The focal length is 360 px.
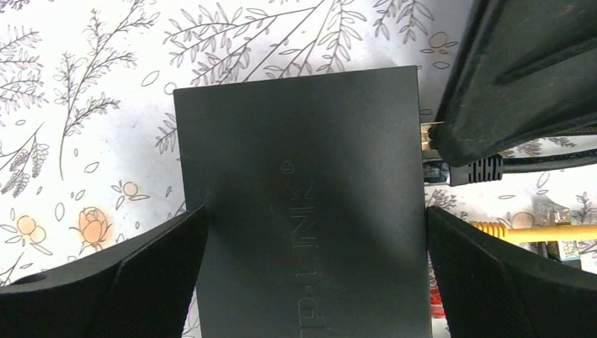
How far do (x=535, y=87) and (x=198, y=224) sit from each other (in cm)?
12.6

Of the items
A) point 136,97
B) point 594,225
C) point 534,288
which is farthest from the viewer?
point 136,97

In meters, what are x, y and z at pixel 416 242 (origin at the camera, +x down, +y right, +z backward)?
(0.029, 0.047, -0.141)

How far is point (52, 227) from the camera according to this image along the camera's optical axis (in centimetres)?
19.9

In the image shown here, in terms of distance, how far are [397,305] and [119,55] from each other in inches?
6.84

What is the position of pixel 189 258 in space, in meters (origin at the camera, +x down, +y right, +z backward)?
(0.031, -0.038, -0.128)

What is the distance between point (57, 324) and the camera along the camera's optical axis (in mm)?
66

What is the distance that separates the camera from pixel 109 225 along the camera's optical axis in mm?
193

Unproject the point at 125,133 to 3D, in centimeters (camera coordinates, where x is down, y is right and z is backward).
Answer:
(-1.8, -8.6, -18.6)

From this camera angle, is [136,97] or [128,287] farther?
[136,97]

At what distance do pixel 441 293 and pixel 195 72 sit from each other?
14.4 centimetres

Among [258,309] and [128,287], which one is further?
[258,309]

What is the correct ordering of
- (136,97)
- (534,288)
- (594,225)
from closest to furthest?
(534,288) < (594,225) < (136,97)

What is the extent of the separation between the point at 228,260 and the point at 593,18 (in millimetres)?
153

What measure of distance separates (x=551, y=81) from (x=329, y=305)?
0.116m

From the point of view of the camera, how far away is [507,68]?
11.2 cm

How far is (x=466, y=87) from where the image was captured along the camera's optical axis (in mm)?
120

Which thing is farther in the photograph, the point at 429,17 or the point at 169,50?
the point at 169,50

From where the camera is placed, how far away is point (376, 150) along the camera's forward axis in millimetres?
140

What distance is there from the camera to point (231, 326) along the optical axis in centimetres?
15.8

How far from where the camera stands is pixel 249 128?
0.489ft

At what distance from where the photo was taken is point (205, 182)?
0.507ft

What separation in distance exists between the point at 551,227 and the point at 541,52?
8.6cm
